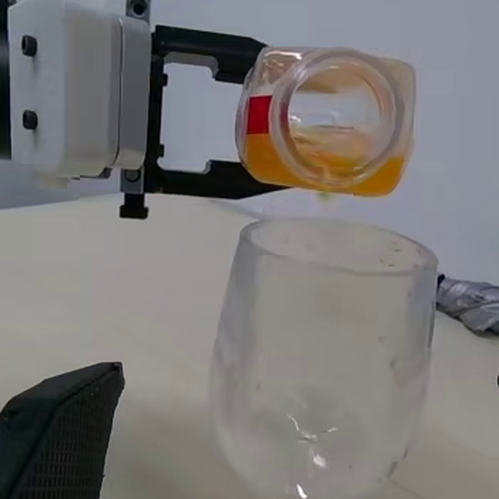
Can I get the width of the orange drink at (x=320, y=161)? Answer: The orange drink at (x=320, y=161): about 5.5 centimetres.
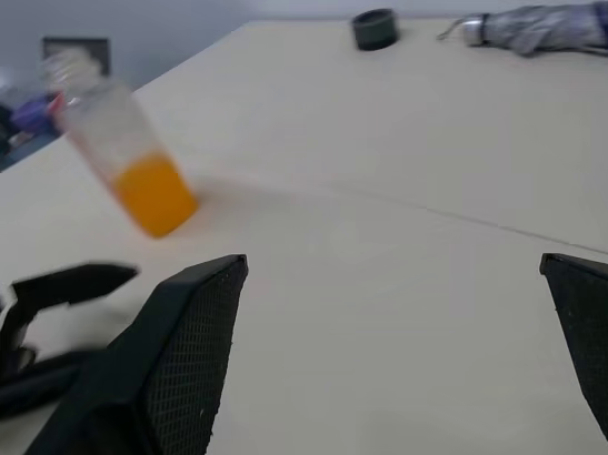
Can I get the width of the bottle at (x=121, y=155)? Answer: The bottle at (x=121, y=155): about 6.2 centimetres.
